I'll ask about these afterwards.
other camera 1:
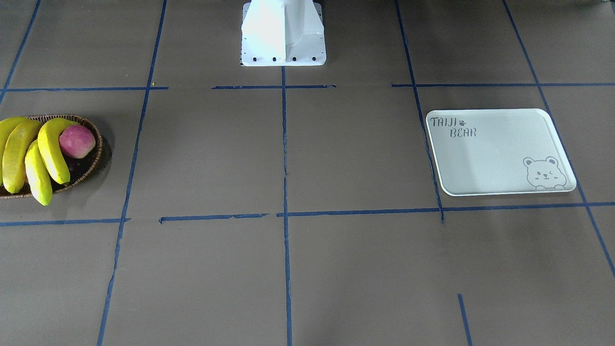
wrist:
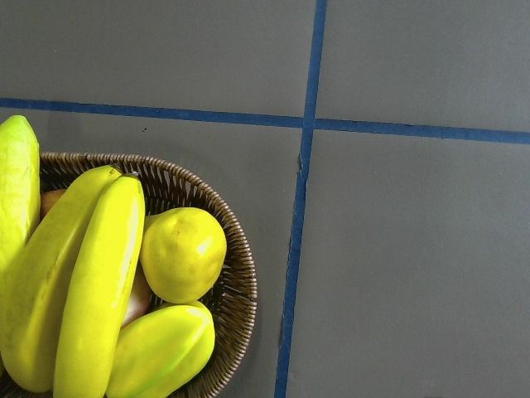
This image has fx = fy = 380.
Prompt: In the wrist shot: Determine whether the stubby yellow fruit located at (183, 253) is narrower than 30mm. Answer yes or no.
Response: no

